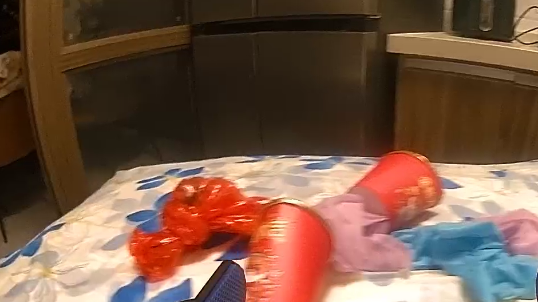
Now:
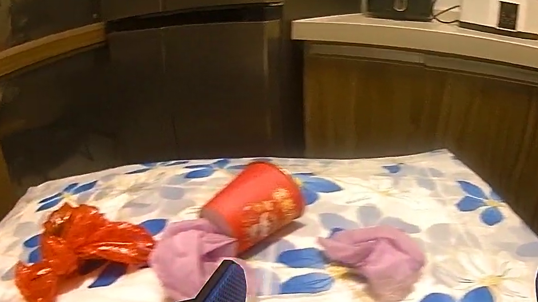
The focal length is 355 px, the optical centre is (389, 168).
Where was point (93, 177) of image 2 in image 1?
[197, 164]
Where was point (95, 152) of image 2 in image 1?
[165, 152]
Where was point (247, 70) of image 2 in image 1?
[344, 79]
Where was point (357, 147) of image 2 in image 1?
[445, 159]
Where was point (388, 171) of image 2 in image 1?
[496, 175]
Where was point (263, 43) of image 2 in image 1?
[361, 54]
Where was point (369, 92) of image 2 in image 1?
[460, 107]
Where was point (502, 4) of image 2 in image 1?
out of view
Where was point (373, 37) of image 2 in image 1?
[466, 53]
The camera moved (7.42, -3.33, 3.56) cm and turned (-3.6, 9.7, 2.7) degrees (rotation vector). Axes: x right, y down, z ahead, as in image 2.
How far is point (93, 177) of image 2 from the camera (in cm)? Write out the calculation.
In image 1: (197, 164)
Lens distortion: too large to triangulate
Depth by eye ≈ 39.7 cm
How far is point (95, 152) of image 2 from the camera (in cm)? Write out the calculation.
In image 1: (165, 152)
Lens distortion: too large to triangulate
Depth by eye ≈ 101.8 cm
